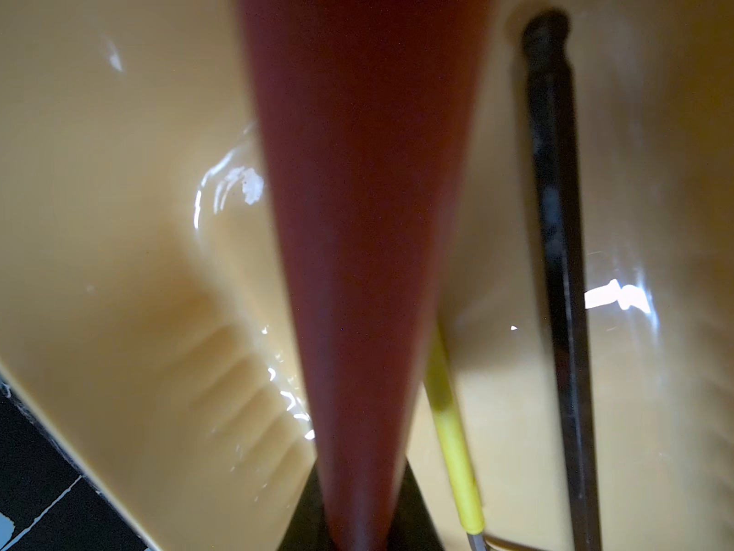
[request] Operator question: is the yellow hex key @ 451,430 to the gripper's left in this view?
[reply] nope
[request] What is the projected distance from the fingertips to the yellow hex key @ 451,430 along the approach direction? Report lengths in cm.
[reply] The yellow hex key @ 451,430 is 1.4 cm ahead.
